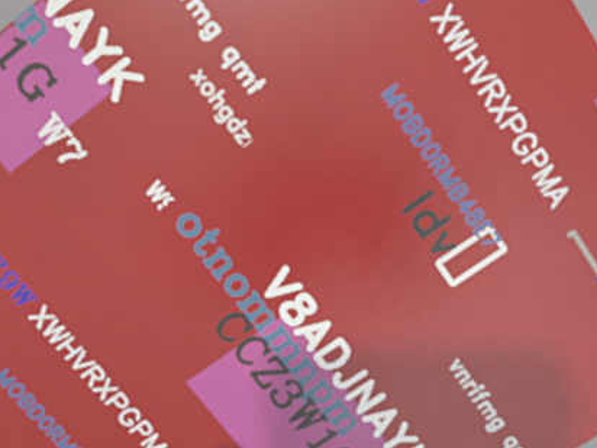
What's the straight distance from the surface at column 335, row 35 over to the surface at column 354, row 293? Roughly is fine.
The distance is about 6cm.
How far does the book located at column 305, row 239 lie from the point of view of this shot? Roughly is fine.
Looks like 13cm.
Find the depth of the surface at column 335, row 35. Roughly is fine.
Estimated at 12cm.
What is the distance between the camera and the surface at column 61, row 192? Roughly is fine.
About 13cm from the camera.
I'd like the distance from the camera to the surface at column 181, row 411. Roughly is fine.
14cm.
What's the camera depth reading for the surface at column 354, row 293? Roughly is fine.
Somewhere near 13cm.
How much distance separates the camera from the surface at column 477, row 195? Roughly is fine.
13cm from the camera.
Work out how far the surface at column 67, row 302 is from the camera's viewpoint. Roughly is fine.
It's 14cm away.
